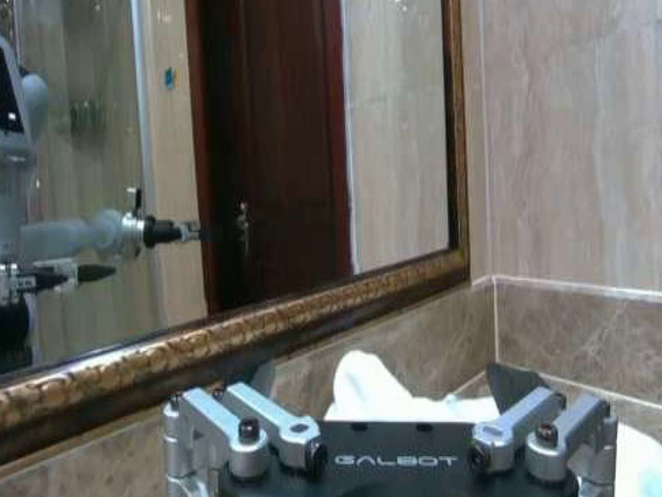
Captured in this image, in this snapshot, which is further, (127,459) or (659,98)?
(659,98)

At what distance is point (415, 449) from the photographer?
0.417 feet

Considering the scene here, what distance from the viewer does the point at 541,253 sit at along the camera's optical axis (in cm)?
73.0

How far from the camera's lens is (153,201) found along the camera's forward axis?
181.2cm

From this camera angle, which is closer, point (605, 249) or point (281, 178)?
point (605, 249)

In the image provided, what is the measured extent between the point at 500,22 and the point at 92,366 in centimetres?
72.4

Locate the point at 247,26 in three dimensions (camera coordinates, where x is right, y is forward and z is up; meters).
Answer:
(-0.270, 1.448, 0.544)

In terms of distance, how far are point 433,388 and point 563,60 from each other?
441 mm

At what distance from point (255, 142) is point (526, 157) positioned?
37.18 inches

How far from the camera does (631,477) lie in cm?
45.4

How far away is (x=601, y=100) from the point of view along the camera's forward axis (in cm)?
64.3

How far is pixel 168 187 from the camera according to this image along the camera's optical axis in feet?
5.87

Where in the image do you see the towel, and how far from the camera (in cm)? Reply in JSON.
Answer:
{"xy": [661, 494], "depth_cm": 44.0}

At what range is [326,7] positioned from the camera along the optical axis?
1.05m

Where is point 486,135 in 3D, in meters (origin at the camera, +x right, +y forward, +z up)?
(0.283, 0.789, 0.154)

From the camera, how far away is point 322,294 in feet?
1.73

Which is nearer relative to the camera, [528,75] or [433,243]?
[528,75]

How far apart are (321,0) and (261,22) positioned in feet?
1.08
